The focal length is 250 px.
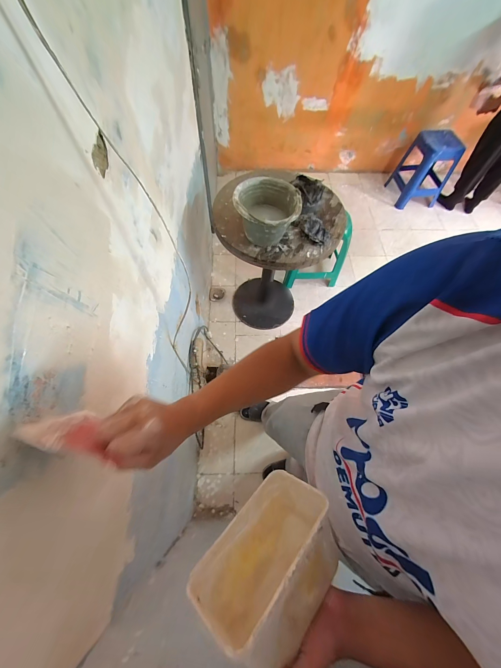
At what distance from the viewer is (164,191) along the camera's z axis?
2.605 ft

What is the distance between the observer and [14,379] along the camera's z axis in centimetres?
26.9

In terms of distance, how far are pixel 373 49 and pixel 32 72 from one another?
2.47 m

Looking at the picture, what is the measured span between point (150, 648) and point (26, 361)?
49.2 centimetres

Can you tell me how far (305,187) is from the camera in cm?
104.0

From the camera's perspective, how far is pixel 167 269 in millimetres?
838

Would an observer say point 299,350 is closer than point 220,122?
Yes

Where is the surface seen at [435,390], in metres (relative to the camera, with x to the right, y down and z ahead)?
(0.145, 0.044, 0.199)

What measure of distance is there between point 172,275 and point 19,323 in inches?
25.80

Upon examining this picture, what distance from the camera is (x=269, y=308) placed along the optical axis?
177.9 centimetres

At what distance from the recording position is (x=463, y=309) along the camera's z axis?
0.18m

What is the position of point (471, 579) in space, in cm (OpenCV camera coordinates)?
(16.3, 18.1, 18.7)

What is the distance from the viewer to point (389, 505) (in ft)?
0.91

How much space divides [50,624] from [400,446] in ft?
1.63

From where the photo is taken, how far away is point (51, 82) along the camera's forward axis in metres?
0.32

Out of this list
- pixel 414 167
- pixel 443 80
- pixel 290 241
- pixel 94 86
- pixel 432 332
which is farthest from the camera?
pixel 414 167

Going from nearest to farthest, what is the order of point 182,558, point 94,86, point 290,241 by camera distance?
point 94,86, point 182,558, point 290,241

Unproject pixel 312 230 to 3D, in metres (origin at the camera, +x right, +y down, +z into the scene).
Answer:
(0.253, -0.424, 1.039)

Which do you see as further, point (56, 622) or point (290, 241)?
point (290, 241)

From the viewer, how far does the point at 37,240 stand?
0.974ft

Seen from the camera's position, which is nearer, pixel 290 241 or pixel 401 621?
pixel 401 621

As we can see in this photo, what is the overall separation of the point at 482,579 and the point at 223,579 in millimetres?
321

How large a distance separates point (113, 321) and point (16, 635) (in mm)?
405
